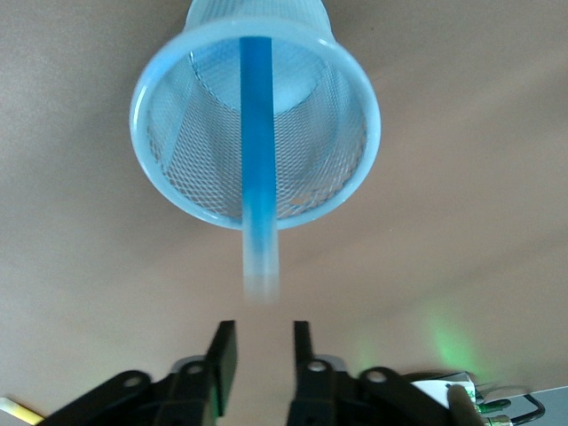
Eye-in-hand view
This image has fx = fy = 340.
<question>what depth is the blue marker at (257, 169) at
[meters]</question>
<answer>About 0.145 meters.</answer>
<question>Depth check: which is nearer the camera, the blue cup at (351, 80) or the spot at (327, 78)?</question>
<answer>I'd say the blue cup at (351, 80).</answer>
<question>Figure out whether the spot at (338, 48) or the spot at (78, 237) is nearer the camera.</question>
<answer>The spot at (338, 48) is closest.</answer>
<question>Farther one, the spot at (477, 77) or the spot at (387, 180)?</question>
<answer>My answer is the spot at (387, 180).</answer>
